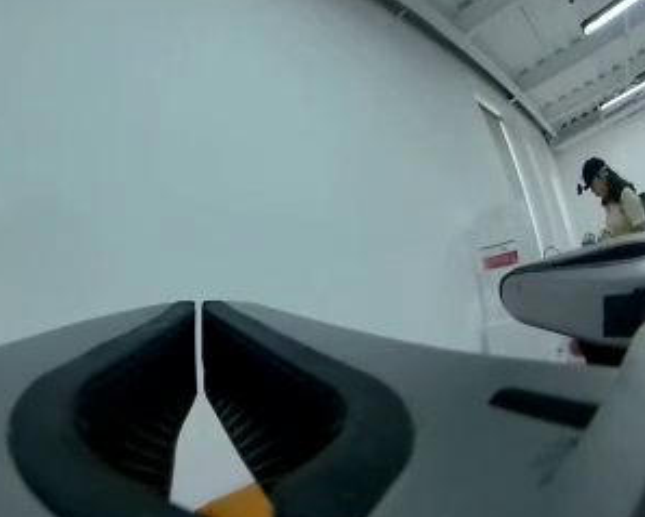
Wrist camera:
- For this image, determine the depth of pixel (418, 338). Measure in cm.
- 119.3 centimeters
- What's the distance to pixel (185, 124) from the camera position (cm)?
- 67.0 centimeters
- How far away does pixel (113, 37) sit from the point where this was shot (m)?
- 0.544 meters
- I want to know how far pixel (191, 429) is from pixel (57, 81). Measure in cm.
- 77.6 centimeters
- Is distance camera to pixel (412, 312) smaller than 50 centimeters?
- no
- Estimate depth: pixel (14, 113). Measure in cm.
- 38.8 centimeters
